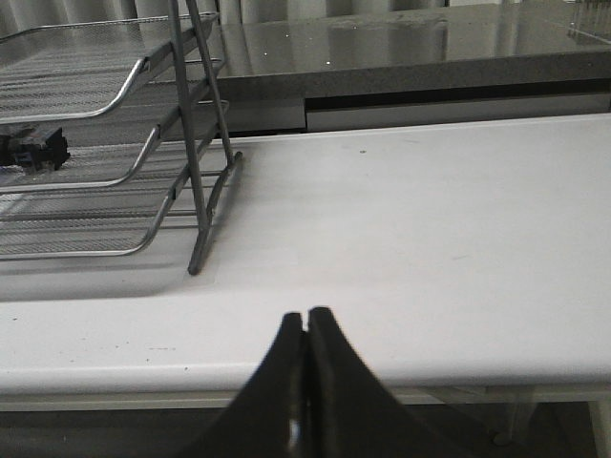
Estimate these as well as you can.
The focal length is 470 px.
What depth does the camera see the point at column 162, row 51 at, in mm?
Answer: ~397 millimetres.
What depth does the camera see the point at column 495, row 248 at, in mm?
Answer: ~434 millimetres.
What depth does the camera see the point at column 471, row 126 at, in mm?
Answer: ~696 millimetres.
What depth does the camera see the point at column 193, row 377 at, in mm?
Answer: ~336 millimetres.
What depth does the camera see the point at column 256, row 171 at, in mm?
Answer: ~620 millimetres.
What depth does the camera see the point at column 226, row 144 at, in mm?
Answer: ~594 millimetres.
